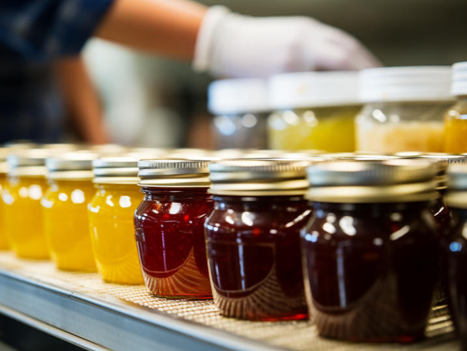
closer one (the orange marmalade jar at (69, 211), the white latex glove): The orange marmalade jar
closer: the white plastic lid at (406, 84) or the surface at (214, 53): The white plastic lid at (406, 84)
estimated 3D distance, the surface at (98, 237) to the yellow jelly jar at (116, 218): 2 cm
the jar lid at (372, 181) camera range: 59 cm
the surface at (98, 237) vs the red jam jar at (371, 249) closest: The red jam jar at (371, 249)
